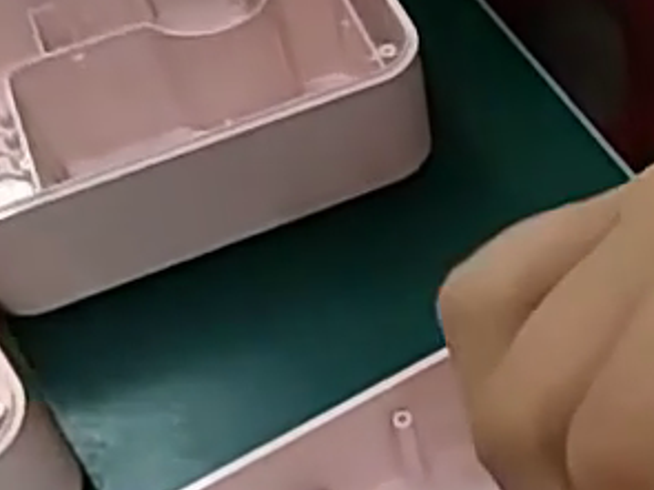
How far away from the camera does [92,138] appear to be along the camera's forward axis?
1.171 feet

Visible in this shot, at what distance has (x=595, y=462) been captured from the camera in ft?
0.326

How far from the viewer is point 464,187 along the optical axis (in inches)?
13.76

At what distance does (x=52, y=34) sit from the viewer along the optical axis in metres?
0.380

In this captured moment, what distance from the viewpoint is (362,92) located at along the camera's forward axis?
1.032ft

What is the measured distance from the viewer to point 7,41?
0.380 m

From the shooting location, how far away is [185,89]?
1.157ft

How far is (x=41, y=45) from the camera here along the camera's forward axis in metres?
0.381

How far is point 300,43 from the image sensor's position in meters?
0.365
